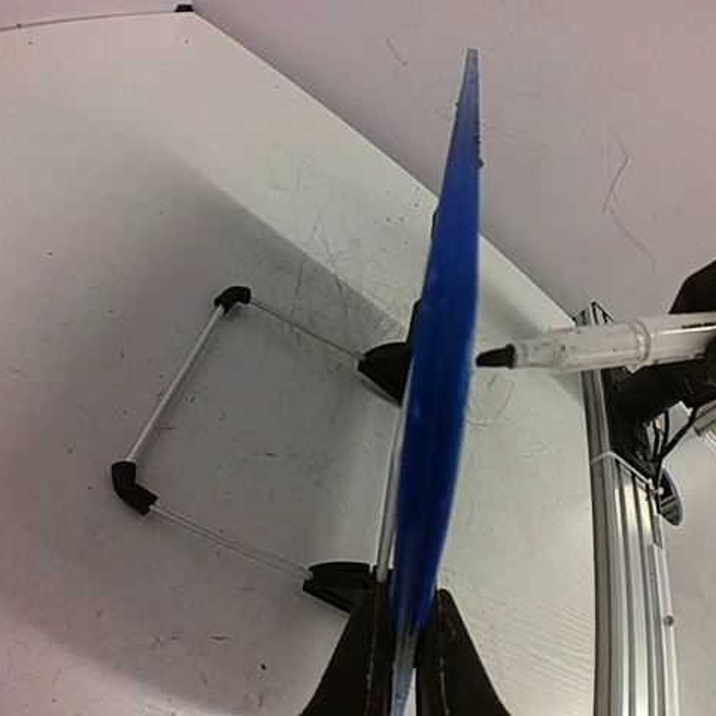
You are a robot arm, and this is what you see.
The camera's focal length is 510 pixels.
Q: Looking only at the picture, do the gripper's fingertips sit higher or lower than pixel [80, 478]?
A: Lower.
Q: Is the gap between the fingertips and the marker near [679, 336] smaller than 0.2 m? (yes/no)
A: Yes.
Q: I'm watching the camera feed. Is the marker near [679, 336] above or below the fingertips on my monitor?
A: Above.
